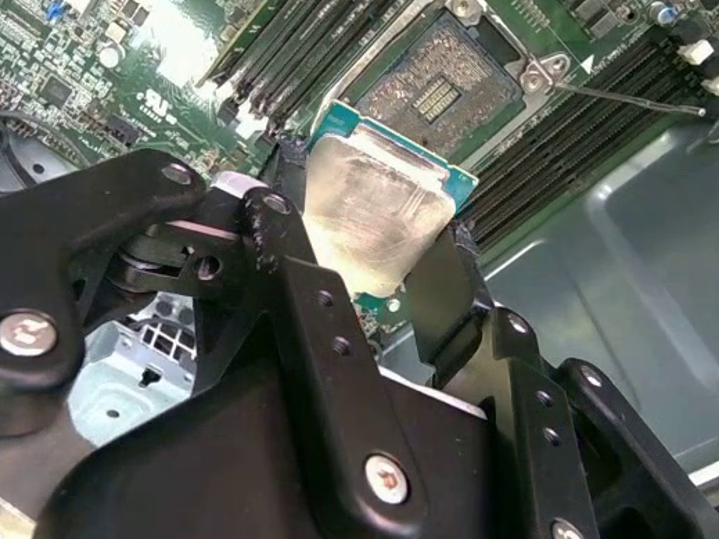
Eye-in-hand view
The camera's distance to the cpu at <374, 208> comes out to 14.5 centimetres.
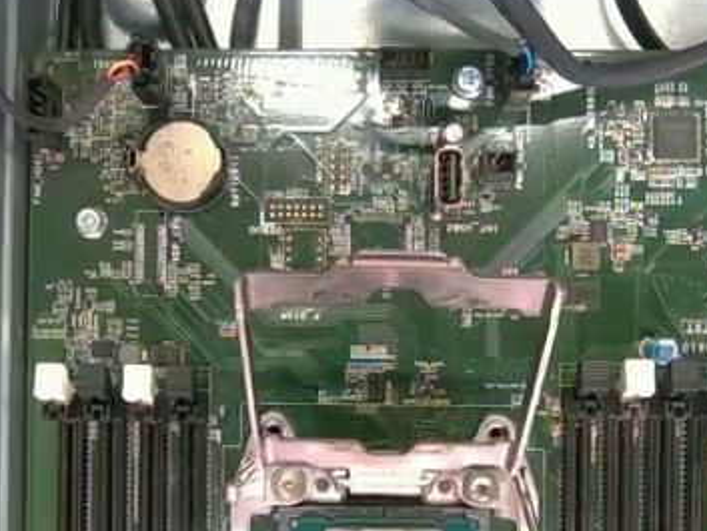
The camera's distance to the surface at <623, 427> comes out to 19.0 centimetres.
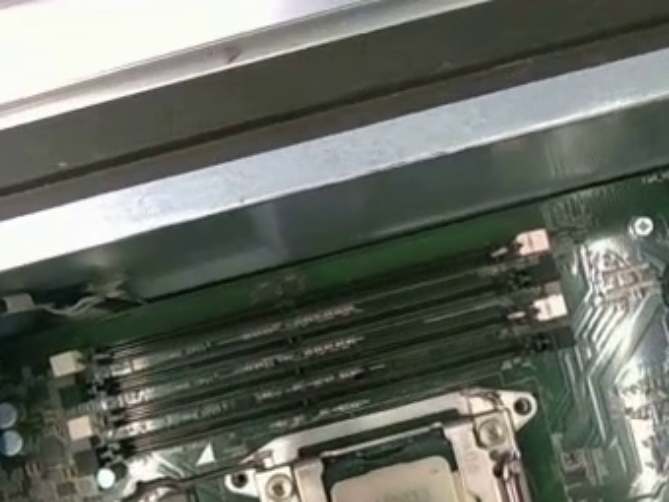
The camera's distance to the surface at <469, 75> comes out to 10.9 centimetres.
